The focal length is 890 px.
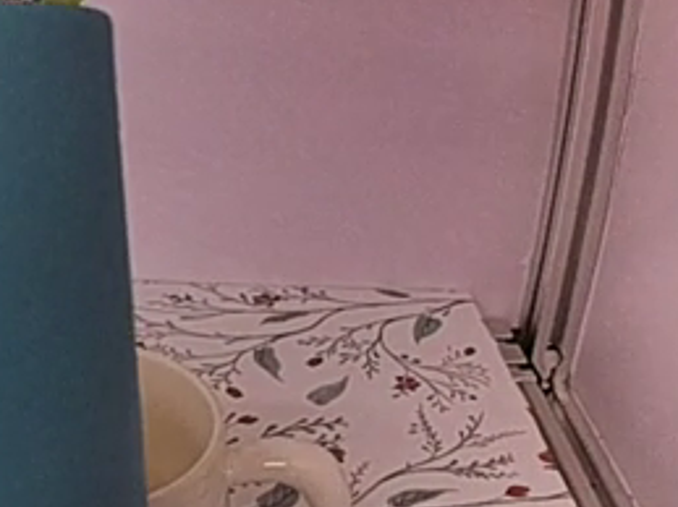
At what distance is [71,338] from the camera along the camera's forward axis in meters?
0.121

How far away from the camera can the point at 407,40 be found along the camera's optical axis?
0.483 meters

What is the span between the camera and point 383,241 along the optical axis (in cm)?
53.1

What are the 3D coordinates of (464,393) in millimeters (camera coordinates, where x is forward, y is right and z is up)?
(444, 64, -70)

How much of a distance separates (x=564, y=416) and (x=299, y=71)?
25.1cm

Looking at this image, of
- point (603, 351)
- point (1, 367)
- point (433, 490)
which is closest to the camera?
point (1, 367)

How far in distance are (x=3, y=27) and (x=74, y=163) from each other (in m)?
0.022

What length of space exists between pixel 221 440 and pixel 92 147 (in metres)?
0.147

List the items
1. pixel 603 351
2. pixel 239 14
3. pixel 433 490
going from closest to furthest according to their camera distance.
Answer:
pixel 433 490, pixel 239 14, pixel 603 351

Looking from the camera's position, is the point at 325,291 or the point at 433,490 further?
the point at 325,291

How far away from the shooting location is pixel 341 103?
49.3 centimetres

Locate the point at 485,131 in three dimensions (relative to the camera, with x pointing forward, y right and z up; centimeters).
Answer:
(51.0, 8.5, 7.0)

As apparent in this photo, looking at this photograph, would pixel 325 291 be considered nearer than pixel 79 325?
No

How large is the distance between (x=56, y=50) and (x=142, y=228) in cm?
40.0

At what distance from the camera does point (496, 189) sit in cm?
52.5

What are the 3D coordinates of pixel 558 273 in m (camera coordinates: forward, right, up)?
(0.526, 0.132, -0.012)

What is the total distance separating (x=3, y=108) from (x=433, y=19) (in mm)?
397

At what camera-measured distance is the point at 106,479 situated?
0.128 meters

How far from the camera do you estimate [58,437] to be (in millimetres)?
119

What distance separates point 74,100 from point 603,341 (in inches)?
16.98

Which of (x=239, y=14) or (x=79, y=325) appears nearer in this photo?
(x=79, y=325)

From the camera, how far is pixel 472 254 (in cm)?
54.1

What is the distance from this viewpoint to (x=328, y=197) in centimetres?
51.5
